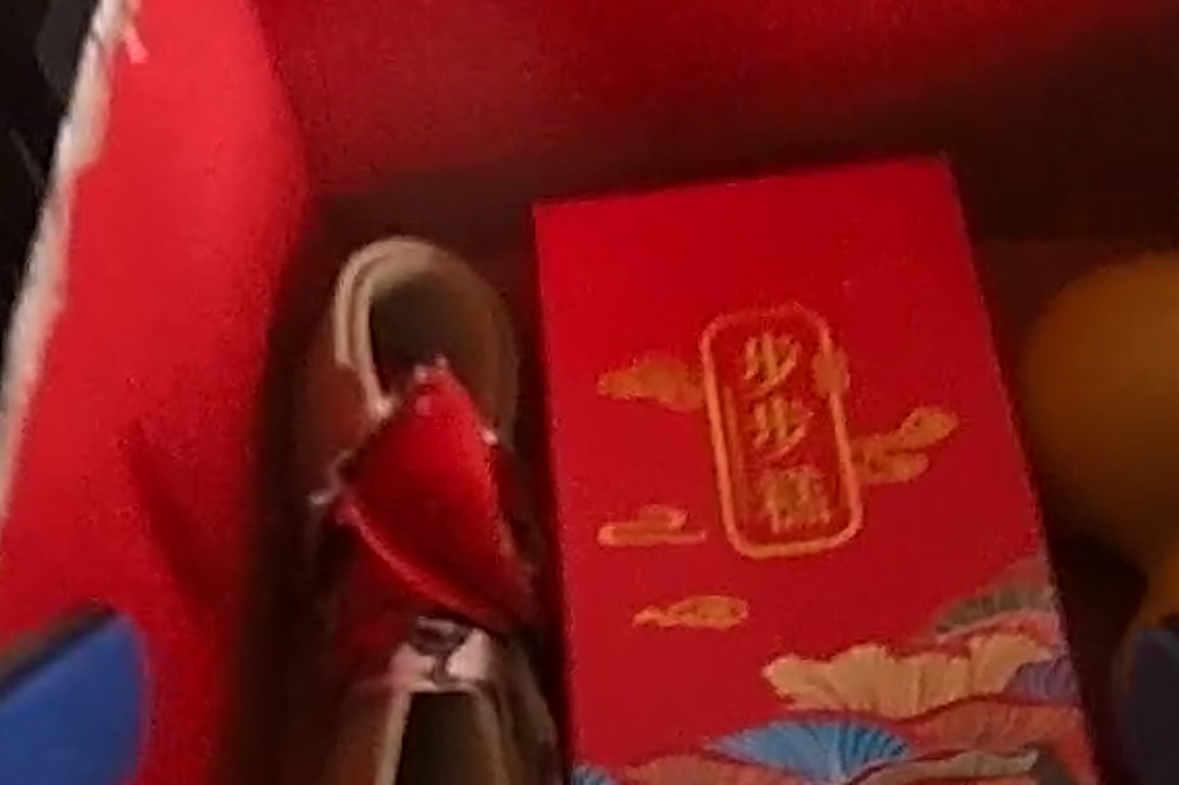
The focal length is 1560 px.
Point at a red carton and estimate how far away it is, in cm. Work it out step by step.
Pixel: (815, 634)
Opposite edges: (562, 595), (1051, 566)
Span in the image = √((1051 - 562)² + (595 - 566)²) = 490 px
Actual span ≈ 8.1 cm
Depth = focal length · actual span / span in the image = 1560 · 8.1 / 490 = 25.8 cm
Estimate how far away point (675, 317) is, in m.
0.283
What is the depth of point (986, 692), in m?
0.238
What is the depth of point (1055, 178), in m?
0.324
